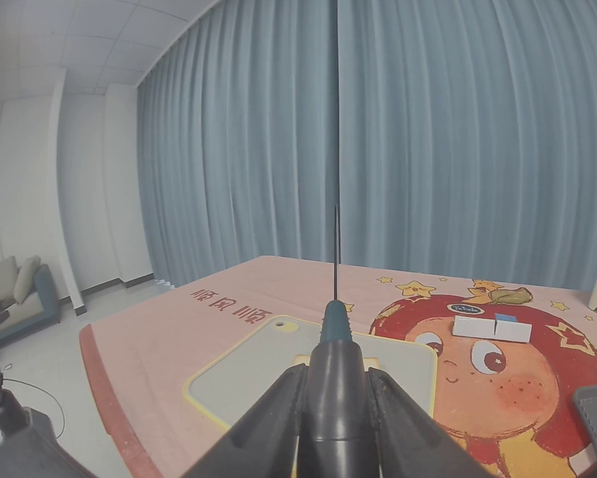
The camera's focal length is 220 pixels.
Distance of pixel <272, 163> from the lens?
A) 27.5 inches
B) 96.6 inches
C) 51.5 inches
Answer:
C
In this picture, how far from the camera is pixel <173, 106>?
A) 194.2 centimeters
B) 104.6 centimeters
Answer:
A
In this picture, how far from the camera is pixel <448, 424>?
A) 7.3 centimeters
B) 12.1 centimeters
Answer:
B
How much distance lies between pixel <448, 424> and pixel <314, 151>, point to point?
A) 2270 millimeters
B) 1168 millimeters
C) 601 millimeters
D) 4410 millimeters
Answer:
B
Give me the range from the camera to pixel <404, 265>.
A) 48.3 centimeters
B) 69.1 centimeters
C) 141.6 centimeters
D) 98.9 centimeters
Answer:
D
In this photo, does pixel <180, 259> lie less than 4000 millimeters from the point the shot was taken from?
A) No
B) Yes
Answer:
B
